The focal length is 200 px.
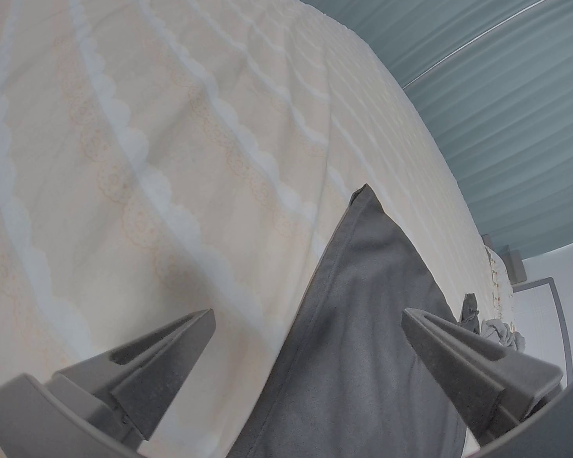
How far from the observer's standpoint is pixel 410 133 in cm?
51.7

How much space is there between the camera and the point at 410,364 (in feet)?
0.573

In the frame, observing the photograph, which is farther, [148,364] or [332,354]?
[332,354]

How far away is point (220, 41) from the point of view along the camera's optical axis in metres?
0.164

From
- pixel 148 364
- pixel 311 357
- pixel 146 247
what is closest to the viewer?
pixel 148 364

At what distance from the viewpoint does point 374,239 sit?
192 millimetres

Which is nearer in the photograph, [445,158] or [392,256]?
[392,256]

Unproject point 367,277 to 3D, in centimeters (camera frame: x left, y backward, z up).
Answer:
(-7.1, -17.0, -4.4)

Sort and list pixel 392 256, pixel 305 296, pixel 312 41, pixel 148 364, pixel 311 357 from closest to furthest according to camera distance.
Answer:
pixel 148 364 → pixel 311 357 → pixel 305 296 → pixel 392 256 → pixel 312 41

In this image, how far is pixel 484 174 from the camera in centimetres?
100.0

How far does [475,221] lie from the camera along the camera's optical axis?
3.996 ft

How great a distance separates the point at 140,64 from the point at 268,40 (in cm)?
19.6

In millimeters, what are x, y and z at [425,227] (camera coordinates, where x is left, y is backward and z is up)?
(-254, -324, -1)

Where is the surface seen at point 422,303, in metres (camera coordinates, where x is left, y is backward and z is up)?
(-0.169, -0.218, -0.098)

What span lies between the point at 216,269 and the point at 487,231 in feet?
6.435

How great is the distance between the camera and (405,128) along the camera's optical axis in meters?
0.495

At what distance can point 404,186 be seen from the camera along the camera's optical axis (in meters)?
0.317

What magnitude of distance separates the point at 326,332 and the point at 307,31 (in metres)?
0.527

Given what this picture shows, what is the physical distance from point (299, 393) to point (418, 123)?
38.18 inches

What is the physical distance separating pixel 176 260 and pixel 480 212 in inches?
73.26

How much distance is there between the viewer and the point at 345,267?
0.525 ft

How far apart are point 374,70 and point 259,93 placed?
0.678m

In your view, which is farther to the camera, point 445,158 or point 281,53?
point 445,158
